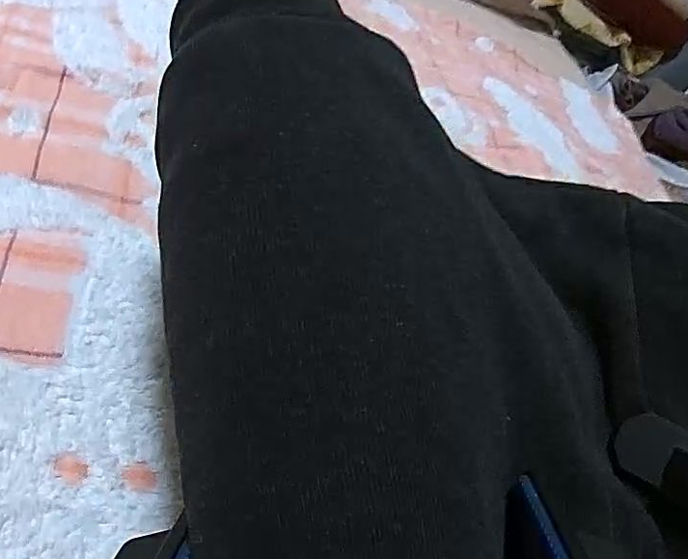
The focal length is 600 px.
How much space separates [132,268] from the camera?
0.215 m

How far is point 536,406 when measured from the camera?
0.121 meters

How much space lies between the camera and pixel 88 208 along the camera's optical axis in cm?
22.0

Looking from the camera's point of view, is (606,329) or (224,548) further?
(606,329)

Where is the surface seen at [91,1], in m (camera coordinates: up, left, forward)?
(0.170, 0.152, 0.307)

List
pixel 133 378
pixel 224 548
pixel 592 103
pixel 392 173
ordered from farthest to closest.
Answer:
1. pixel 592 103
2. pixel 133 378
3. pixel 392 173
4. pixel 224 548

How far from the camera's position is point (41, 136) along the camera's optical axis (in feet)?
0.747

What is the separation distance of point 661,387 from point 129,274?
7.52 inches

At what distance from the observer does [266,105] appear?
0.397 ft

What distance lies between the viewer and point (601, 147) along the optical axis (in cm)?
60.7

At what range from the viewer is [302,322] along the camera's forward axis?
0.095 meters

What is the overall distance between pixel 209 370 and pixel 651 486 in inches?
5.04

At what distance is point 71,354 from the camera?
0.182 metres

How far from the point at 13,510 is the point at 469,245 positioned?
0.469 ft

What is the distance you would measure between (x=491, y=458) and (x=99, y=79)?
0.262 meters

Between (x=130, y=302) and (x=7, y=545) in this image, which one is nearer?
(x=7, y=545)

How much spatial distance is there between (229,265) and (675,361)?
0.151 meters

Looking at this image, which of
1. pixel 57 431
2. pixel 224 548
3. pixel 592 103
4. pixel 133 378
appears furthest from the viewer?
pixel 592 103

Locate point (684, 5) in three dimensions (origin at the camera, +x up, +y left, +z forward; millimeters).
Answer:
(907, -1062, 1523)

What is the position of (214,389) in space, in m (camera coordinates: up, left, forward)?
(-0.018, 0.021, 0.093)

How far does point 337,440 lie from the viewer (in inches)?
3.37

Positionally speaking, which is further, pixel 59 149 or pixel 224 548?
pixel 59 149
